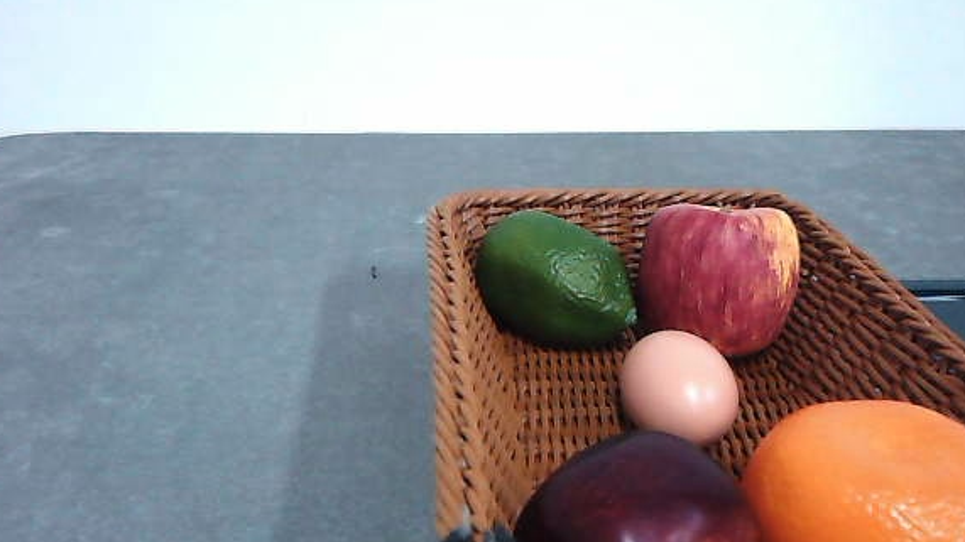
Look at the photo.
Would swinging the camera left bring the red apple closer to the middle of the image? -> no
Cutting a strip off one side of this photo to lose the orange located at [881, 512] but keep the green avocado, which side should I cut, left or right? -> right
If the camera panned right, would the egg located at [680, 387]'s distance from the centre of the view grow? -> no
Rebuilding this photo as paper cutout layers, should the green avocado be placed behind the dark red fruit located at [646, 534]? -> yes
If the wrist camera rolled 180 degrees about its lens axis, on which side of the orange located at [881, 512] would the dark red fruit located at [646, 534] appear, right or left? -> right
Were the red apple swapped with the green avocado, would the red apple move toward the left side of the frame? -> yes
